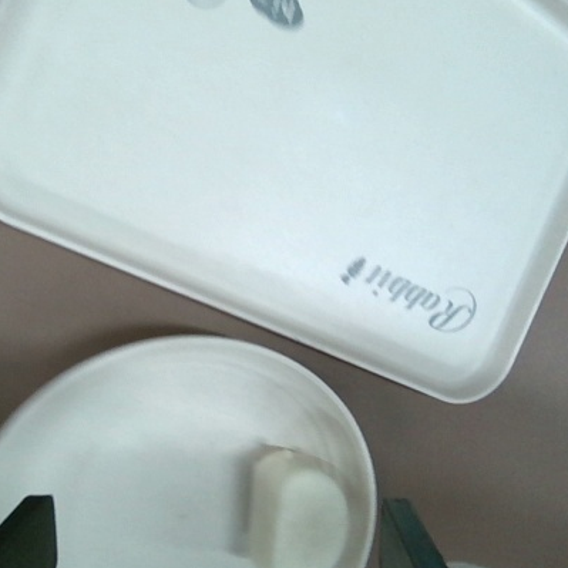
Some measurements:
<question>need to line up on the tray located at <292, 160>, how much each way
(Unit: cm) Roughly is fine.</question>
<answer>3 cm to the right, then 13 cm up</answer>
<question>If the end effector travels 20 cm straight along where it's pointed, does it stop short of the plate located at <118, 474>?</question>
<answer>no</answer>
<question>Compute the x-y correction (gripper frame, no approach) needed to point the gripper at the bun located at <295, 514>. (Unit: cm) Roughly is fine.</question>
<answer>3 cm to the right, then 4 cm down</answer>
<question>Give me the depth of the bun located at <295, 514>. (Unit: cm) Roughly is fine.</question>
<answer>26 cm</answer>
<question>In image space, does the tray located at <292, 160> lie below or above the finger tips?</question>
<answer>above</answer>
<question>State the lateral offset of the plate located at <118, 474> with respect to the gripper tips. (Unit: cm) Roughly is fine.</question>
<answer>5 cm to the left</answer>
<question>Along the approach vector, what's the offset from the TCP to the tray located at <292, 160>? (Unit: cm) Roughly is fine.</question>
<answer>11 cm</answer>
